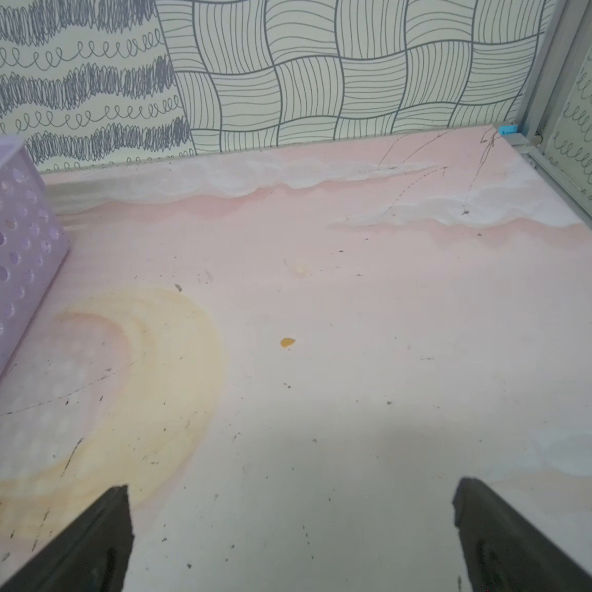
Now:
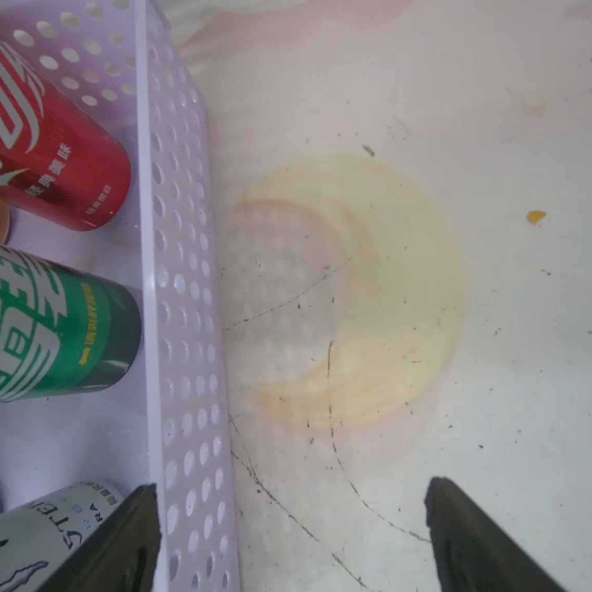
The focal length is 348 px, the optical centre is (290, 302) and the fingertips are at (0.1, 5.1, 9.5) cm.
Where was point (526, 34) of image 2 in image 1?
[303, 234]
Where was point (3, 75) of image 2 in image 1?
out of view
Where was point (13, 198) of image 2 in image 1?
out of view
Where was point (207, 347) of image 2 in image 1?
out of view
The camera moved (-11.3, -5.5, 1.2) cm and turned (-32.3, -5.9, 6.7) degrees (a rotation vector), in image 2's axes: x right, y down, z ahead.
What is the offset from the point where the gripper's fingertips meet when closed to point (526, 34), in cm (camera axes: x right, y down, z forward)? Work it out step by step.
In image 1: (303, 234)
Lens distortion: small
With the camera's turn undone = (303, 234) rotated by (32.3, 5.9, -6.7) degrees = (326, -33)
Disparity in x = 326 − 526 = -200 px
Pixels from centre = 326 − 290 = 36 px
Depth = (focal length × move right − pixels from centre × move ahead) / disparity = (348 × (-11.3) − 36 × 1.2) / (-200) = (-3932.4 − 43.2) / (-200) = -3975.6 / (-200) = 19.9 cm
Right of the camera ≈ 13.5 cm
Down from the camera ≈ -14.3 cm
From the fingertips = (right, down, depth) − fingertips = (13.5, -14.3, 19.9) − (0.1, 5.1, 9.5) = (13.4, -19.4, 10.4) cm
Between the fingers? no
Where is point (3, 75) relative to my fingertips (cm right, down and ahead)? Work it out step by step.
In image 1: out of view, so can't triangulate
Estimated depth ≈ 15.3 cm
Right of the camera ≈ -12.7 cm
Down from the camera ≈ -9.3 cm
From the fingertips = (right, down, depth) − fingertips = (-12.7, -9.3, 15.3) − (0.1, 5.1, 9.5) = (-12.8, -14.4, 5.8) cm
Between the fingers? no
